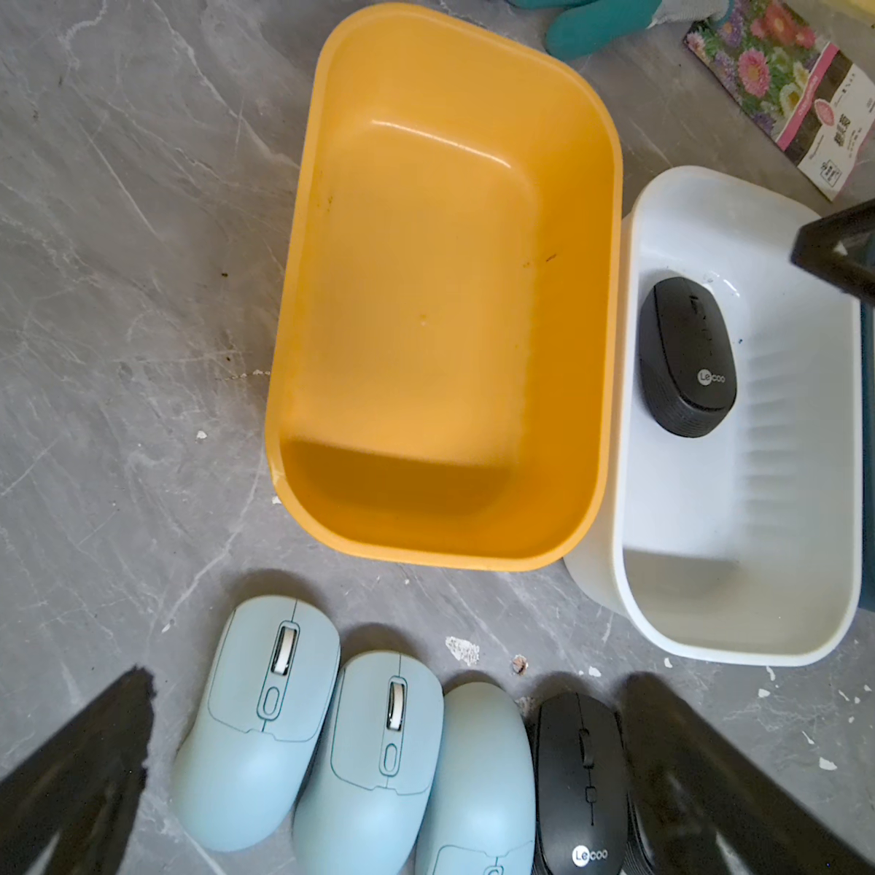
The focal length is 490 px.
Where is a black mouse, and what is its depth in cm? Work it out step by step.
Position in the image: (685, 341)
Opposite edges: (679, 277), (693, 437)
Apparent size = √((693 − 679)² + (437 − 277)²) = 161 px
Actual size ≈ 9.4 cm
Distance = focal length × actual size / apparent size = 490 × 9.4 / 161 = 28.6 cm
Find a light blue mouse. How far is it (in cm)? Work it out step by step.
Position in the image: (247, 749)
Opposite edges: (200, 704), (313, 747)
Apparent size = √((313 − 200)² + (747 − 704)²) = 121 px
Actual size ≈ 5.4 cm
Distance = focal length × actual size / apparent size = 490 × 5.4 / 121 = 21.9 cm
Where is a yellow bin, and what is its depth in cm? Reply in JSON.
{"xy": [442, 429], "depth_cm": 28.3}
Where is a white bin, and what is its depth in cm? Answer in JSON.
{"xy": [719, 551], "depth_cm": 32.3}
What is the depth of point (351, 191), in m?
0.283
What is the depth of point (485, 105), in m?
0.278
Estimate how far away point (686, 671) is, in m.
0.311
